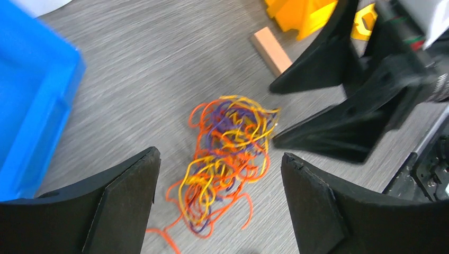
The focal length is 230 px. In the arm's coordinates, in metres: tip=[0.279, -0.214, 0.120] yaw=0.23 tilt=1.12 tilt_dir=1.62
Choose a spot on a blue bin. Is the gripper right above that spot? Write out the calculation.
Blue bin: pixel (42, 67)
Spot straight below the gripper: (186, 164)
Error right in the image ~ -0.132 m
Error up in the image ~ 0.077 m
Image right, in the arm's axes = (cos(yaw), sin(yaw)) = (cos(0.23), sin(0.23)) = (0.974, 0.228)
Image up, in the arm's axes = (-sin(yaw), cos(yaw)) = (-0.228, 0.974)
Move = error right * image right + error up * image up = -0.132 * (0.974, 0.228) + 0.077 * (-0.228, 0.974) = (-0.146, 0.045) m
Goal = tip + move = (0.279, -0.214) + (-0.146, 0.045) = (0.133, -0.169) m
Length of the move = sqrt((-0.146)**2 + 0.045**2) = 0.153 m
Lined up (within 0.02 m)? 0.153 >= 0.02, so no
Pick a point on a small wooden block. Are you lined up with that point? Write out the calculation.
Small wooden block: pixel (267, 45)
Spot straight below the gripper: (186, 164)
Error right in the image ~ 0.100 m
Error up in the image ~ 0.157 m
Image right, in the arm's axes = (cos(yaw), sin(yaw)) = (cos(0.23), sin(0.23)) = (0.974, 0.228)
Image up, in the arm's axes = (-sin(yaw), cos(yaw)) = (-0.228, 0.974)
Move = error right * image right + error up * image up = 0.100 * (0.974, 0.228) + 0.157 * (-0.228, 0.974) = (0.062, 0.176) m
Goal = tip + move = (0.279, -0.214) + (0.062, 0.176) = (0.341, -0.038) m
Length of the move = sqrt(0.062**2 + 0.176**2) = 0.187 m
Lined up (within 0.02 m)? 0.187 >= 0.02, so no
